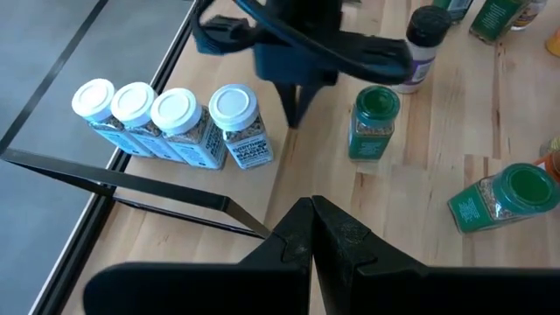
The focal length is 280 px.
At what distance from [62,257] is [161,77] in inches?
11.33

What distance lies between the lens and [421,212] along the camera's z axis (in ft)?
1.129

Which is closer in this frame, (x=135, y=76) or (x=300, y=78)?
(x=300, y=78)

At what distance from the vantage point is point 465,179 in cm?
35.3

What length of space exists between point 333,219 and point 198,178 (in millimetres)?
291

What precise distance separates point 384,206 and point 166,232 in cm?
28.3

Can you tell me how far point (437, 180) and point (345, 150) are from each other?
0.396 ft

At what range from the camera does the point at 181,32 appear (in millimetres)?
491

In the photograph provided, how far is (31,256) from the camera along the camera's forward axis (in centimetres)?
124.1

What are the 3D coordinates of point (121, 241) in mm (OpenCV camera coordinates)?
(-214, 109, 374)

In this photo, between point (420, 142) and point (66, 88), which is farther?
point (66, 88)

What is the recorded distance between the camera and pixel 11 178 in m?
1.422

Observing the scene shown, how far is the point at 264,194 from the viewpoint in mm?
330

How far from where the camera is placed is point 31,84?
1.682 metres

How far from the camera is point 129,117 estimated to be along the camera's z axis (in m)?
0.263

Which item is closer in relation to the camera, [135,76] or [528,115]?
[528,115]

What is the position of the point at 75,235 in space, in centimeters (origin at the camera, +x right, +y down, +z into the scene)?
(-26.7, 9.8, 36.3)

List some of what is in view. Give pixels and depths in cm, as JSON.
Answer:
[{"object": "shelf", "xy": [262, 189], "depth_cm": 33.3}]
